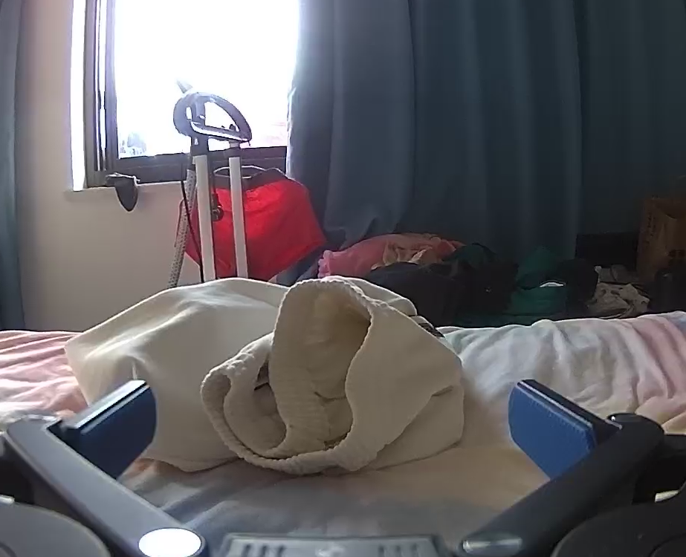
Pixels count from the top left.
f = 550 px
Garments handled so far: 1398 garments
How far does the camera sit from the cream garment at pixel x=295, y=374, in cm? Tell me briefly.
47cm from the camera.
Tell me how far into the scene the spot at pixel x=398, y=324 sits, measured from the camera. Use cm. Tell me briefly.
Close to 48cm.
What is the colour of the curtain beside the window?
The curtain is blue.
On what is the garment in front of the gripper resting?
The garment is resting on a bed-like surface covered with a soft, pale, multicoloured fabric.
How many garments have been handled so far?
A total of 1398 garments have been handled so far.
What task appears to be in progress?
Handling a garment, possibly to fold it.
